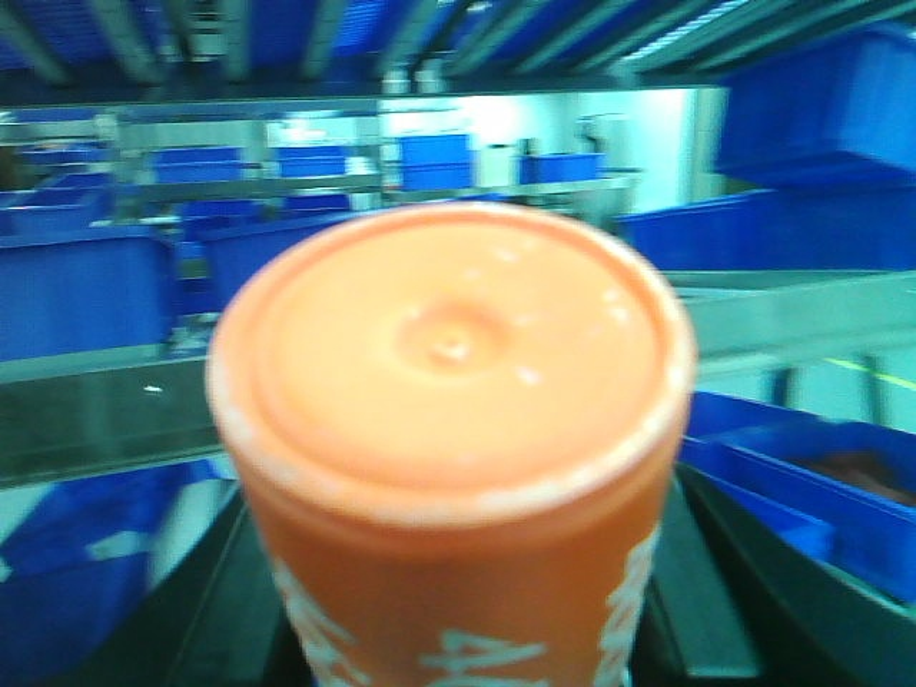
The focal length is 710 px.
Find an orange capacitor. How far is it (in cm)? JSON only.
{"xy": [450, 430], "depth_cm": 6.9}
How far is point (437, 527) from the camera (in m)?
0.064
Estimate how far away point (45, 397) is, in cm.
65.5
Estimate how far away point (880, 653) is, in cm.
6.6
